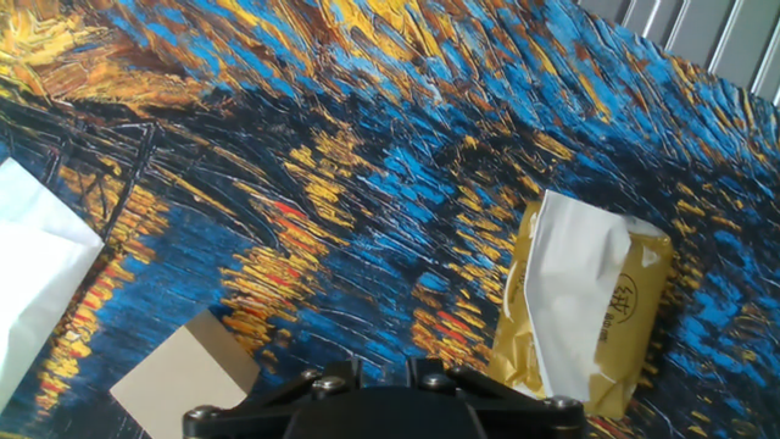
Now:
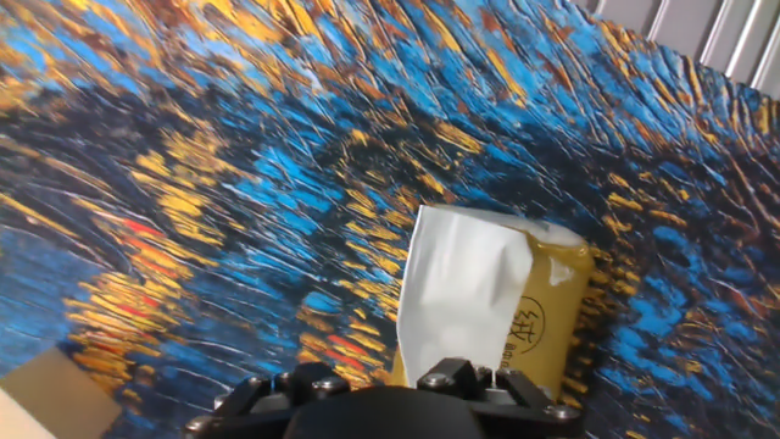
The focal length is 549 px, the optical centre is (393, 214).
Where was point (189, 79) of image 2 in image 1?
[335, 88]
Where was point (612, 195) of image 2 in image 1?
[680, 202]
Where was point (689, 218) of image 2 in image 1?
[743, 225]
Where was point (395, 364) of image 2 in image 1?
[497, 339]
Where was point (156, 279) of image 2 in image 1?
[299, 254]
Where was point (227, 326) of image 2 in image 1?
[353, 298]
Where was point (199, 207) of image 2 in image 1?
[337, 195]
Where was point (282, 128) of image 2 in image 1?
[408, 132]
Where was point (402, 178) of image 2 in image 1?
[505, 178]
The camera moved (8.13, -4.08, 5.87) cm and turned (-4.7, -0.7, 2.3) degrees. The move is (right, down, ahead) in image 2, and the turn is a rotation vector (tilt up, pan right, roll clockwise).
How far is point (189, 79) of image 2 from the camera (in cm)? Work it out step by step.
Same point in image 1: (335, 88)
Lens distortion: small
With the camera's turn undone = (335, 88) rotated by (4.7, 0.7, -2.3) degrees = (335, 42)
Disparity in x = 335 − 189 = 146 px
Pixels from centre = 335 − 393 = -58 px
Depth = (focal length × move right − pixels from centre × move ahead) / disparity = (549 × 8.13 − (-58) × 5.87) / 146 = (4463.37 − (-340.46)) / 146 = 4803.83 / 146 = 32.9 cm
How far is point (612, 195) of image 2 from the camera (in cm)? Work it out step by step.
Same point in image 1: (680, 202)
Lens distortion: small
With the camera's turn undone = (680, 202) rotated by (4.7, 0.7, -2.3) degrees = (689, 145)
Disparity in x = 689 − 612 = 77 px
Pixels from centre = 689 − 393 = 296 px
Depth = (focal length × move right − pixels from centre × move ahead) / disparity = (549 × 8.13 − 296 × 5.87) / 77 = (4463.37 − 1737.52) / 77 = 2725.85 / 77 = 35.4 cm
